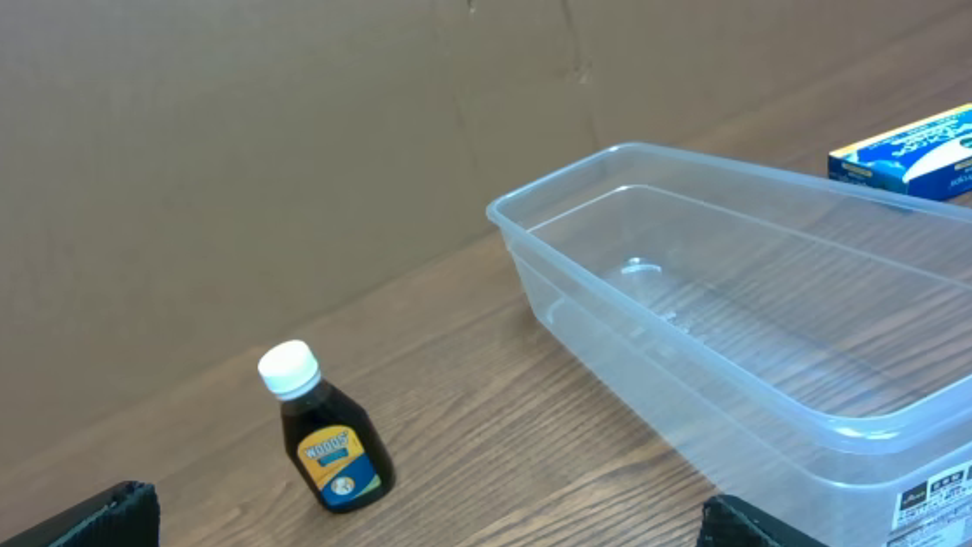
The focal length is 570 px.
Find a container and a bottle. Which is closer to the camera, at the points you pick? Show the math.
Container: at (760, 293), depth ≈ 36.8 cm
Bottle: at (338, 453), depth ≈ 32.6 cm
Depths: 32.6 < 36.8
Closer to the camera: bottle
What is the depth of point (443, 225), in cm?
62.4
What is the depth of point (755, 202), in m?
0.341
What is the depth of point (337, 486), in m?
0.336
